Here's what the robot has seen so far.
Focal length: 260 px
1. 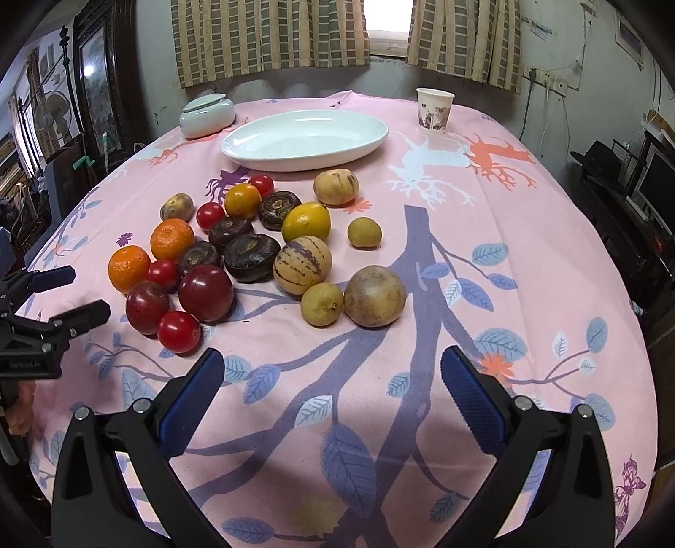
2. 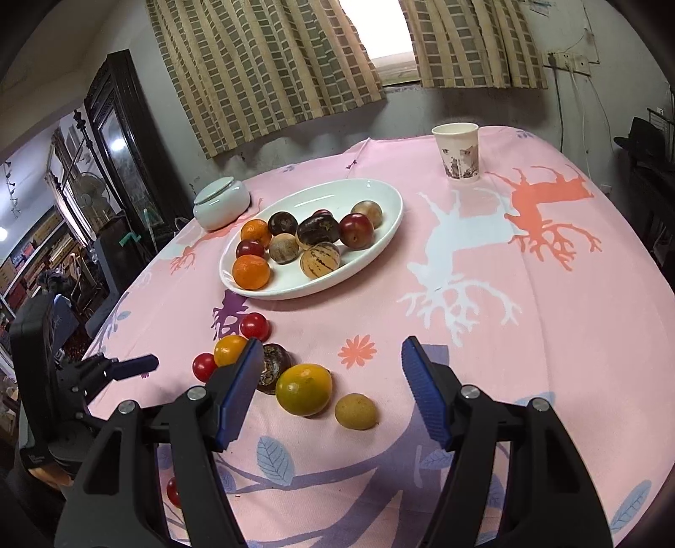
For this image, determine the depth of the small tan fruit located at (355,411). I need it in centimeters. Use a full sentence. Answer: The depth at the small tan fruit located at (355,411) is 14.9cm.
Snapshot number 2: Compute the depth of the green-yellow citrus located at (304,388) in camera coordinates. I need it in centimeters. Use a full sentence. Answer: The estimated depth of the green-yellow citrus located at (304,388) from the camera is 16.1cm.
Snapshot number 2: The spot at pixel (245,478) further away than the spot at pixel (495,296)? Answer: no
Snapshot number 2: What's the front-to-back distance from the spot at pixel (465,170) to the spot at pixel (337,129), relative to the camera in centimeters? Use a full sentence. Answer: The spot at pixel (337,129) is more remote from the camera than the spot at pixel (465,170) by 64.8cm.
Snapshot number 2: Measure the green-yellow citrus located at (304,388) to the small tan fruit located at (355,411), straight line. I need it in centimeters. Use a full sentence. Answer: As the crow flies, the green-yellow citrus located at (304,388) to the small tan fruit located at (355,411) is 3.7cm.
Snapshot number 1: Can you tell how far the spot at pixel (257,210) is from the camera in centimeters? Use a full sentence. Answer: The estimated depth of the spot at pixel (257,210) from the camera is 24.1cm.
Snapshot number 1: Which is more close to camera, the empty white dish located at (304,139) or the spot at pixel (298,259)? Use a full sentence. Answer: Of the empty white dish located at (304,139) and the spot at pixel (298,259), the camera is closer to the spot at pixel (298,259).
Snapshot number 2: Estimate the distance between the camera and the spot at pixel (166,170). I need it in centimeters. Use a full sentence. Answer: Measured from the camera, the spot at pixel (166,170) is 123.6cm away.
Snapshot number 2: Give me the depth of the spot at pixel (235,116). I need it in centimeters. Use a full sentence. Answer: The spot at pixel (235,116) sits 95.7cm from the camera.
